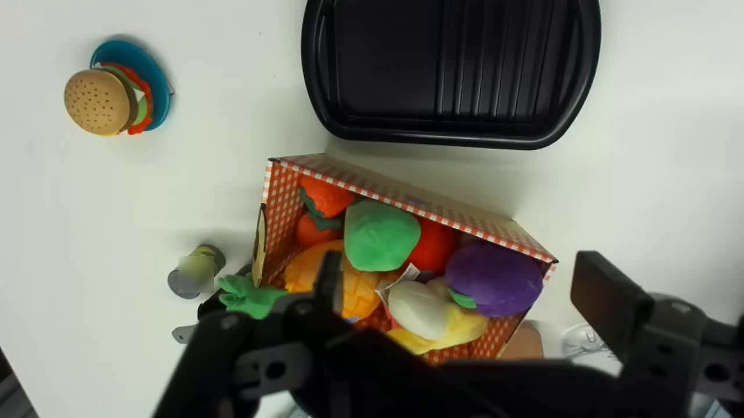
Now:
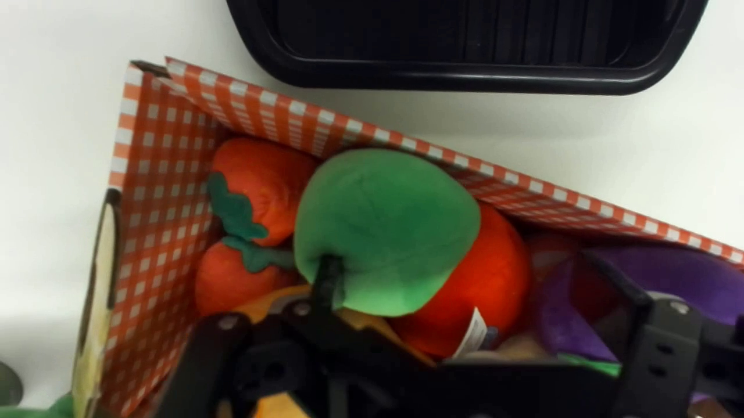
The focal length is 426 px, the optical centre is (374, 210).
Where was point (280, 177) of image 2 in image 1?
[331, 192]
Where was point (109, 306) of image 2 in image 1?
[263, 251]
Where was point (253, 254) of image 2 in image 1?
[320, 222]
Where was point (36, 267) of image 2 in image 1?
[229, 208]
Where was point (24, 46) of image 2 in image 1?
[220, 108]
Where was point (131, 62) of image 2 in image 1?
[268, 159]
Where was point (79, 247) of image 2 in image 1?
[247, 201]
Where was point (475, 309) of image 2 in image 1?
[411, 264]
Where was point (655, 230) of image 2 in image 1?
[494, 241]
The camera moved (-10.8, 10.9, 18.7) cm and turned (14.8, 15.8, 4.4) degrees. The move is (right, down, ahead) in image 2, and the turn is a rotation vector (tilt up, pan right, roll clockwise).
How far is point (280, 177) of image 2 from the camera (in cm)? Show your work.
In image 1: (331, 192)
Lens distortion: small
Without the rotation = (331, 192) rotated by (-14.8, -15.8, -4.4) degrees = (205, 315)
Disparity in y = 315 − 177 = 138 px
Pixels from centre = 315 − 210 = 105 px
Depth = (focal length × move down − pixels from centre × move ahead) ÷ disparity = (426 × 10.9 − 105 × 18.7) ÷ 138 = (4643.4 − 1963.5) ÷ 138 = 2679.9 ÷ 138 = 19.4 cm
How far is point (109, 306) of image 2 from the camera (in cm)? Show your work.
In image 1: (263, 251)
Lens distortion: small
Without the rotation = (263, 251) rotated by (-14.8, -15.8, -4.4) degrees = (119, 397)
Disparity in y = 397 − 306 = 91 px
Pixels from centre = 397 − 210 = 187 px
Depth = (focal length × move down − pixels from centre × move ahead) ÷ disparity = (426 × 10.9 − 187 × 18.7) ÷ 91 = (4643.4 − 3496.9) ÷ 91 = 1146.5 ÷ 91 = 12.6 cm
